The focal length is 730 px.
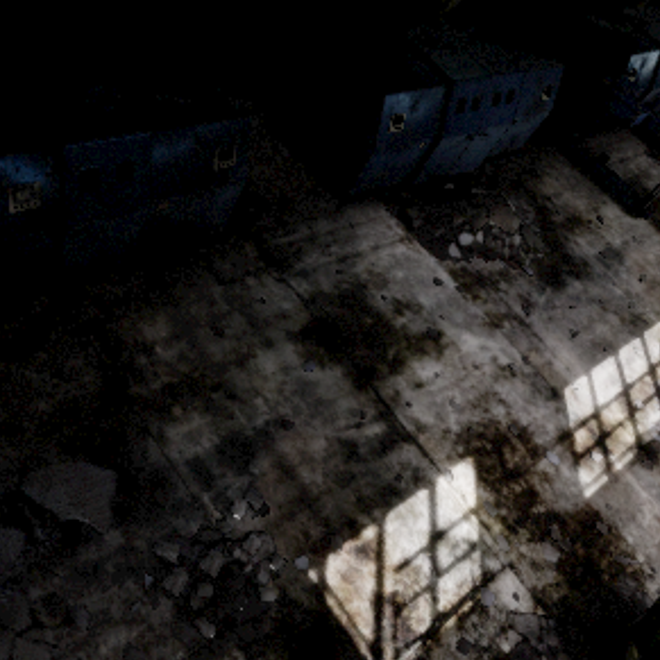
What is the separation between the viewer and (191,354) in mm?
8217

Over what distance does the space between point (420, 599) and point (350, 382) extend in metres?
2.63

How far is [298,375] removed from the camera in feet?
28.7

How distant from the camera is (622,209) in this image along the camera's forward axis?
15075 mm

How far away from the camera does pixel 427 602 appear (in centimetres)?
769

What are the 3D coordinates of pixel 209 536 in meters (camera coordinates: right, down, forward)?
(-1.20, 2.00, 7.01)

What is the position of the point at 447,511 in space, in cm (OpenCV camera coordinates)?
(129, 206, 853)

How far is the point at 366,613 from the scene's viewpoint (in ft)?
23.9

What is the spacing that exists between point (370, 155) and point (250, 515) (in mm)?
5693

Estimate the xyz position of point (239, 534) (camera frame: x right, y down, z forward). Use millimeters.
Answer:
(-931, 2016, 7170)

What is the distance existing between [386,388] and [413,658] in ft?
10.4

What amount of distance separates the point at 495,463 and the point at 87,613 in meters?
5.27

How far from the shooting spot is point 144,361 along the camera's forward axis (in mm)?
7869

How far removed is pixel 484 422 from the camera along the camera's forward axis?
9.66 metres

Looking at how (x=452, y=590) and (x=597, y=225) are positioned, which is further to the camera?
(x=597, y=225)

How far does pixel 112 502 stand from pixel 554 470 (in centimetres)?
571

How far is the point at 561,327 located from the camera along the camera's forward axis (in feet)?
38.4

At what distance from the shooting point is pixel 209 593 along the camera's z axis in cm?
660

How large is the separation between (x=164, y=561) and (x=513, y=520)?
14.0 feet
